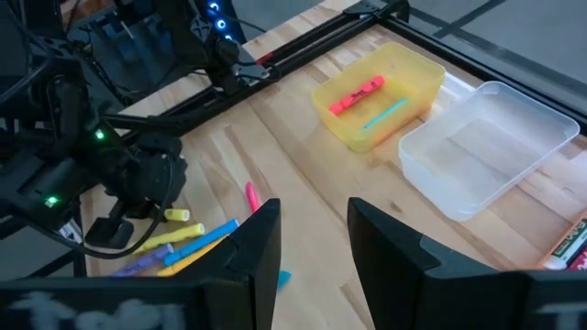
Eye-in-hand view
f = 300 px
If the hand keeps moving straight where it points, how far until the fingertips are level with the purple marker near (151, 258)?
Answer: Something like 27.1 cm.
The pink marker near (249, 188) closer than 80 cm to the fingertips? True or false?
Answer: true
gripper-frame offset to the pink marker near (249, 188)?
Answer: Go 7.8 cm left, 15.3 cm down and 34.3 cm forward.
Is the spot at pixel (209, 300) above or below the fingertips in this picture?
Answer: In the picture, the spot at pixel (209, 300) is below the fingertips.
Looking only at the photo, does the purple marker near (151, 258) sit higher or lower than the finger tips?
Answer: The purple marker near (151, 258) is lower in the photo.
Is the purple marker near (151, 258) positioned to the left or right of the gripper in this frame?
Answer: The answer is left.
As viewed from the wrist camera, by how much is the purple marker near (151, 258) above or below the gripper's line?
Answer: About 23.4 cm down.
